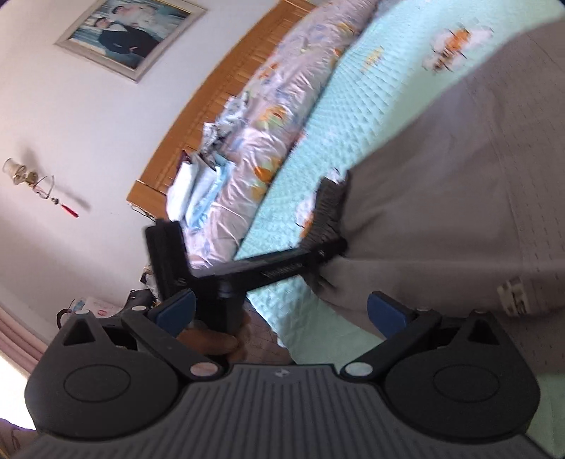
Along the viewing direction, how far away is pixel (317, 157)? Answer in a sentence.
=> The depth is 0.528 meters.
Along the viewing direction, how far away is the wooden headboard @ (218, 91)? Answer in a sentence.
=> The depth is 1.261 meters.
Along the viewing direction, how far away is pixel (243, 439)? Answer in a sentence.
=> The depth is 0.036 meters.
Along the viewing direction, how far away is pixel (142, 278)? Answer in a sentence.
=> The depth is 1.238 meters.
